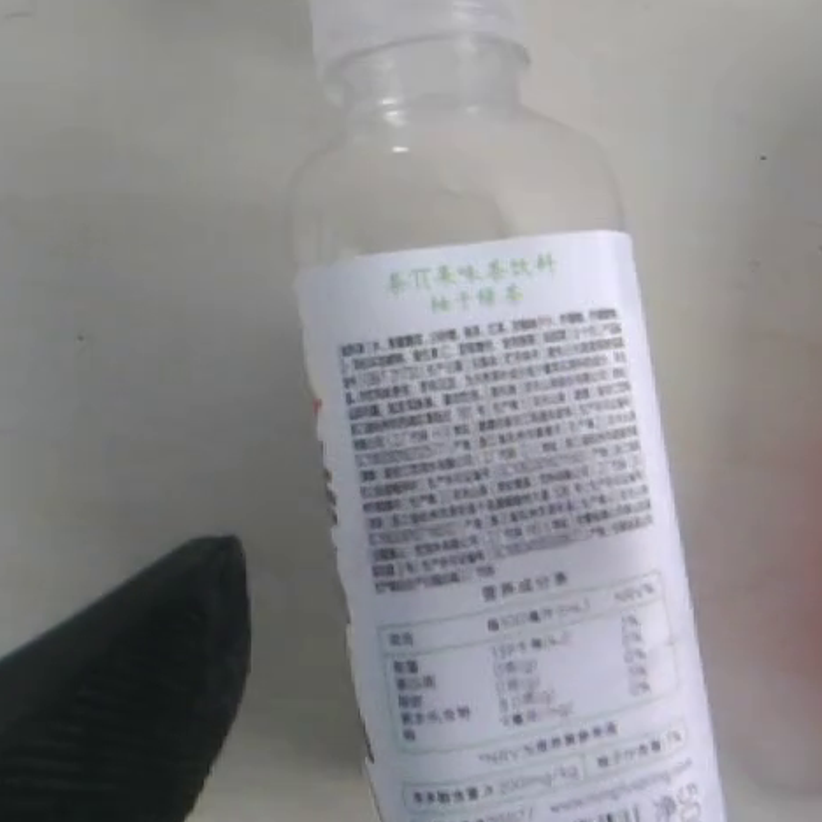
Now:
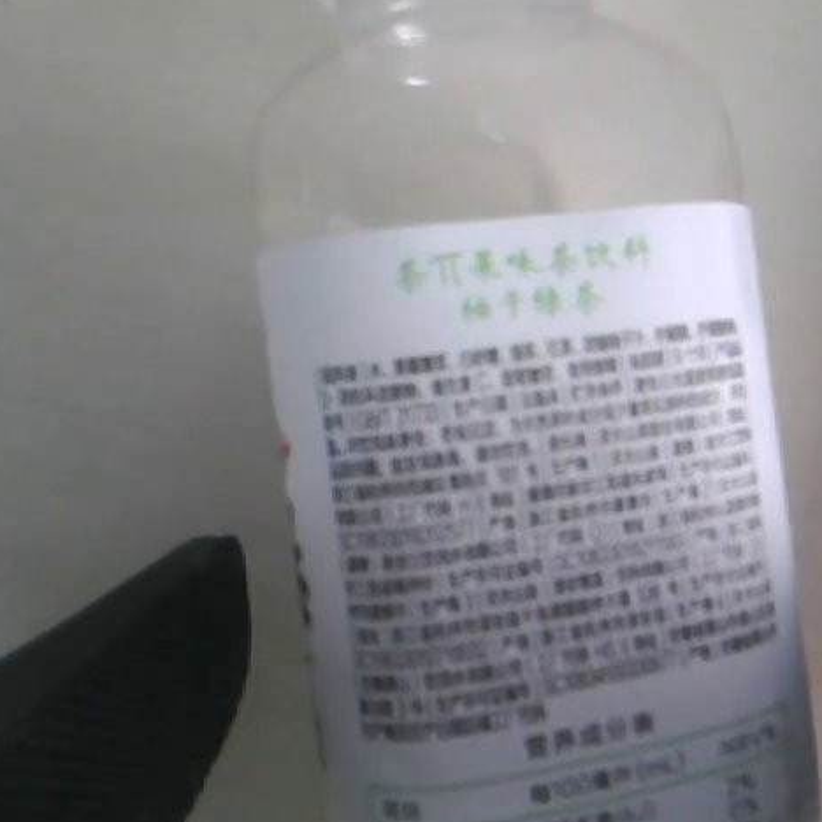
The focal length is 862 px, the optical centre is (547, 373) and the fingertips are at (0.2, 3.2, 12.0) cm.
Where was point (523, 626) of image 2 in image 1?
[478, 513]
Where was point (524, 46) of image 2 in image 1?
[480, 123]
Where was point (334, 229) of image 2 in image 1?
[345, 254]
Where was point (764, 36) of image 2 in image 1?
[663, 105]
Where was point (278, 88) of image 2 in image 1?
[301, 160]
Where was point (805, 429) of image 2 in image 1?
[703, 401]
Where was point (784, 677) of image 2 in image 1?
[658, 551]
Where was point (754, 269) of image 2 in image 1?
[633, 276]
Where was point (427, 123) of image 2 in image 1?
[409, 182]
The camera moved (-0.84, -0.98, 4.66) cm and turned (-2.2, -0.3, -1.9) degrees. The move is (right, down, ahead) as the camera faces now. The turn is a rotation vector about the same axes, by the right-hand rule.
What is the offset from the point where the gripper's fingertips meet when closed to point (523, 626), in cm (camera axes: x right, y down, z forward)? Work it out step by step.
In image 1: (478, 513)
Lens distortion: small
With the camera's turn undone = (478, 513) rotated by (2.2, 0.3, 1.9) degrees = (479, 477)
Parallax in y = 477 - 626 = -149 px
Pixels from centre = 477 - 373 = 104 px
Depth = (focal length · move down - pixels from centre · move ahead) / parallax = (862 · (-0.98) - 104 · 4.66) / (-149) = (-844.76 - 484.64) / (-149) = -1329.4 / (-149) = 8.9 cm
Right of the camera = (x - centre x) · depth / focal length = (523 - 547) · 8.9 / 862 = -0.2 cm
Down from the camera = (y - centre y) · depth / focal length = (626 - 373) · 8.9 / 862 = 2.6 cm
From the fingertips = (right, down, depth) - fingertips = (-0.2, 2.6, 8.9) - (0.2, 3.2, 12.0) = (-0.4, -0.6, -3.1) cm
Is that point where the fingertips would close? maybe
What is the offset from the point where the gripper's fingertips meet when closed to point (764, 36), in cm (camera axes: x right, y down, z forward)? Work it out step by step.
In image 1: (663, 105)
Lens distortion: small
With the camera's turn undone = (663, 105) rotated by (2.2, 0.3, 1.9) degrees = (679, 72)
Parallax in x = 679 - 764 = -85 px
Pixels from centre = 679 - 547 = 132 px
Depth = (focal length · move right - pixels from centre · move ahead) / parallax = (862 · (-0.84) - 132 · 4.66) / (-85) = (-724.08 - 615.12) / (-85) = -1339.2 / (-85) = 15.8 cm
Right of the camera = (x - centre x) · depth / focal length = (764 - 547) · 15.8 / 862 = 4.0 cm
Down from the camera = (y - centre y) · depth / focal length = (36 - 373) · 15.8 / 862 = -6.2 cm
From the fingertips = (right, down, depth) - fingertips = (4.0, -6.2, 15.8) - (0.2, 3.2, 12.0) = (3.8, -9.4, 3.8) cm
Is that point where the fingertips would close? no
